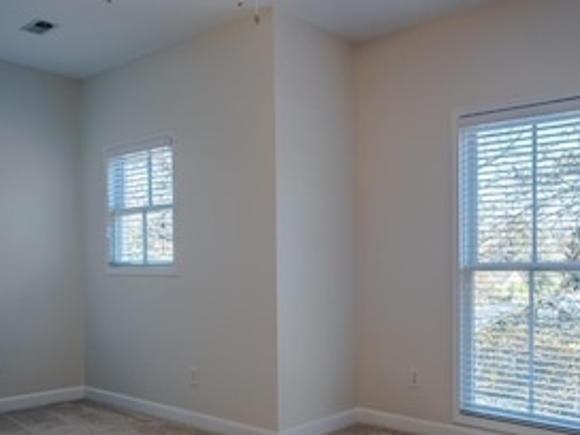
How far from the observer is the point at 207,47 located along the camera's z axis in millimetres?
4690

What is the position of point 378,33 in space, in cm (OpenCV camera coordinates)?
(65, -127, 445)

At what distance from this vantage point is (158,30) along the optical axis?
471 centimetres

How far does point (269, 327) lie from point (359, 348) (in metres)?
0.79

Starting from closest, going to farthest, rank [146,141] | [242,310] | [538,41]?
[538,41]
[242,310]
[146,141]

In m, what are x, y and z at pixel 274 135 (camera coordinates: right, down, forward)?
(-0.07, -0.51, 4.16)

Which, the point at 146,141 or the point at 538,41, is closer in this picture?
the point at 538,41

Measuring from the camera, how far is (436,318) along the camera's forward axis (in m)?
4.04

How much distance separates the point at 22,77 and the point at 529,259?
4.31 metres

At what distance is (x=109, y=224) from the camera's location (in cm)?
559

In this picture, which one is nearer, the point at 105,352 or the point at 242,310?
the point at 242,310

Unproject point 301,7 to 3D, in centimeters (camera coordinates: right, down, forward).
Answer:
(11, -131, 414)

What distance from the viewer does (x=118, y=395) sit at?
210 inches

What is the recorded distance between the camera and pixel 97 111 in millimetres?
5768

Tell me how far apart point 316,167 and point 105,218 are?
2120 millimetres

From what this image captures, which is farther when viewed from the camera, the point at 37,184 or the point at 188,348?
the point at 37,184

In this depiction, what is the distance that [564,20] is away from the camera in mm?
3477

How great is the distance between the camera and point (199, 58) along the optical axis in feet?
15.6

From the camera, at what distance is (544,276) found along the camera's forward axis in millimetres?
3500

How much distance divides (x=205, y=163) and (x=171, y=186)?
0.48m

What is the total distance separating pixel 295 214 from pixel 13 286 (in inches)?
103

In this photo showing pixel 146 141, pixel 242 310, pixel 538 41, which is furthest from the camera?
pixel 146 141

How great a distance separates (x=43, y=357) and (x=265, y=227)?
2.57 metres
